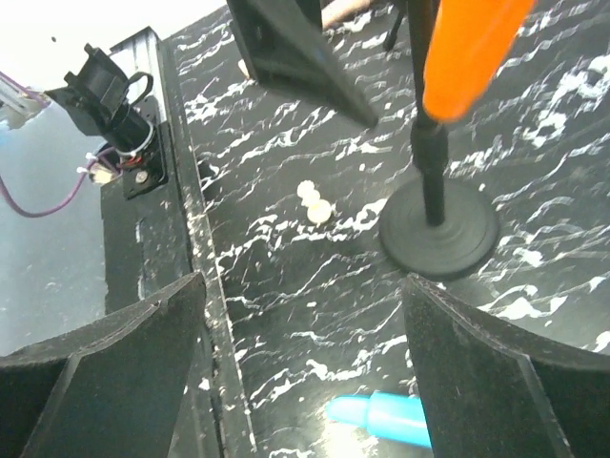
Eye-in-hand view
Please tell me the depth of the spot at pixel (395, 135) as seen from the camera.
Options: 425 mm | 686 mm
425 mm
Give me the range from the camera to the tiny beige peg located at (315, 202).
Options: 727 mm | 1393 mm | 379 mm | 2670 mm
379 mm
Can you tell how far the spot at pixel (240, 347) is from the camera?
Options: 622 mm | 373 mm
373 mm
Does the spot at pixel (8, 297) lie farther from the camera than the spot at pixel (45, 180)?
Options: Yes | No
No
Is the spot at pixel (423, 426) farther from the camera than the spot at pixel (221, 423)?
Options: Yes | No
No
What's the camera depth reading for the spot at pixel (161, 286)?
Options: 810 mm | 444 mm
444 mm
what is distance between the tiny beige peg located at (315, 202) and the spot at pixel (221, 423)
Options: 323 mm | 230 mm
230 mm
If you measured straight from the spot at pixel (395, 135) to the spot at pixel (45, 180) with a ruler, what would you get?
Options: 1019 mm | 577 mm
577 mm
